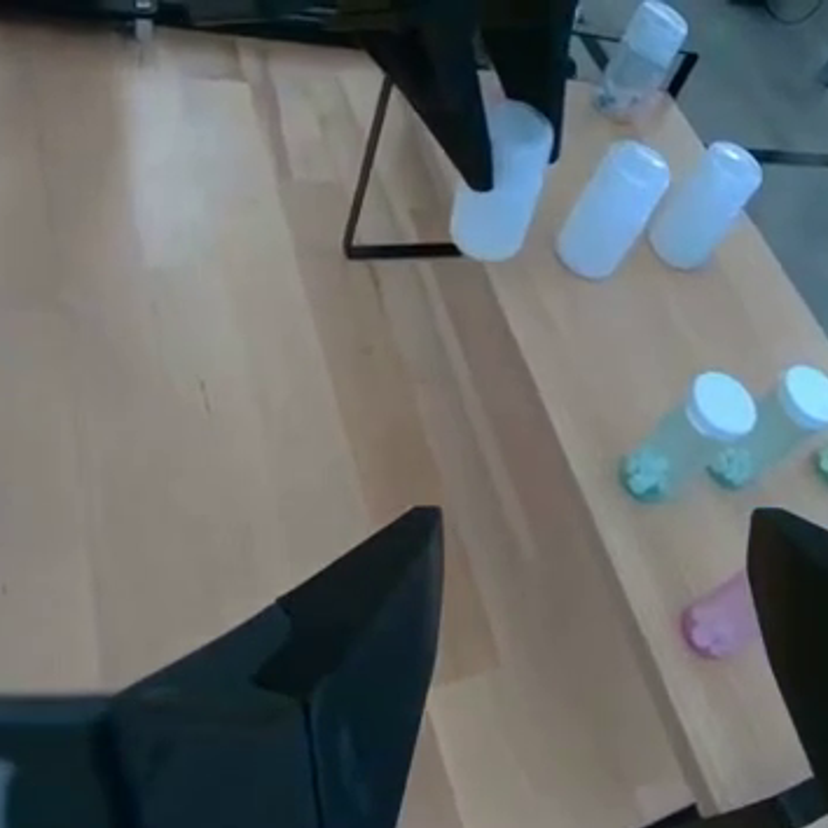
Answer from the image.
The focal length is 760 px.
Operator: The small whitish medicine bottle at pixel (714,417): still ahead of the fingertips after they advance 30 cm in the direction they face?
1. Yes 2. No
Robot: 2
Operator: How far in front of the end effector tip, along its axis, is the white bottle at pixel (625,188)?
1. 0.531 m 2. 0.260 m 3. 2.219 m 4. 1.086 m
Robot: 2
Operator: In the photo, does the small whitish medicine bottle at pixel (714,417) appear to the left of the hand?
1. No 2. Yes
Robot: 1
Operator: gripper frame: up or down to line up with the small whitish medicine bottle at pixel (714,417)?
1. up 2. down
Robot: 2
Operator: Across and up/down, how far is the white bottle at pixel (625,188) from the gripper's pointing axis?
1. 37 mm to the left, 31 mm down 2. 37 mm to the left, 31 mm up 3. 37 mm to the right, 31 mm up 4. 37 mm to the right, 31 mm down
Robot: 3
